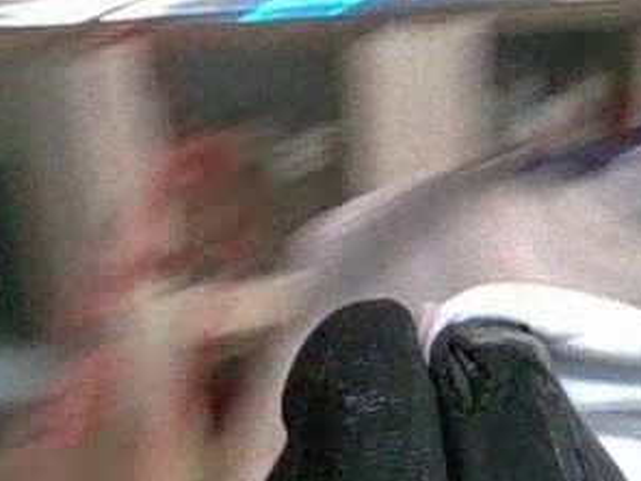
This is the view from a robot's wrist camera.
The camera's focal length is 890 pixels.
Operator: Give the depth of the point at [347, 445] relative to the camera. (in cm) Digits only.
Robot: 6.7
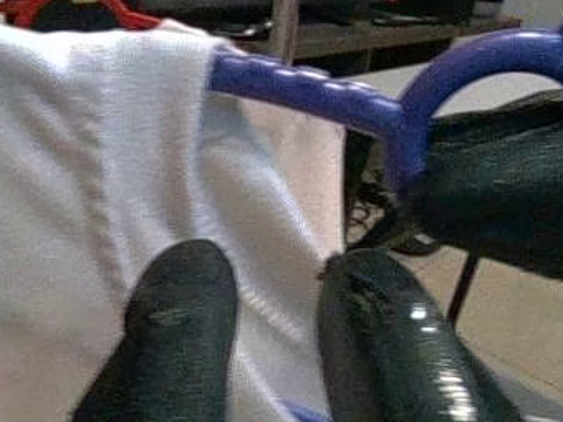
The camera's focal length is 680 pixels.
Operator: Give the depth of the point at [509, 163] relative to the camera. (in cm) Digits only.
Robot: 11.7
